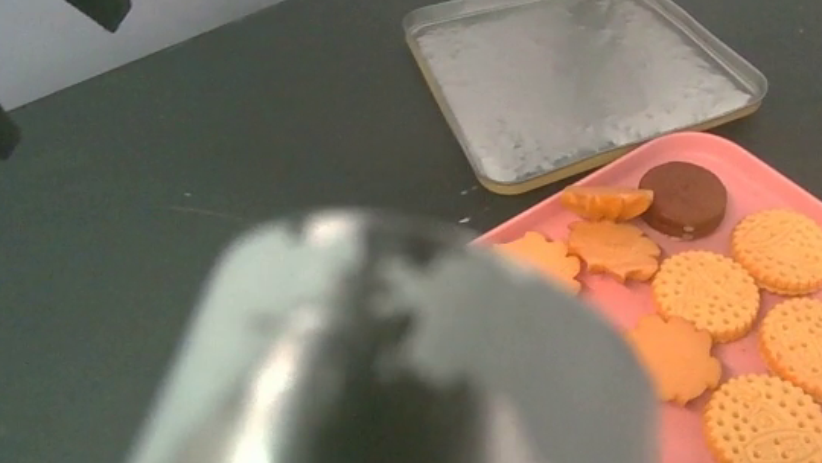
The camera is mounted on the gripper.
Q1. 100 mm wide hole, the orange cookie located at (705,291) pass or not
a: Yes b: No
A1. a: Yes

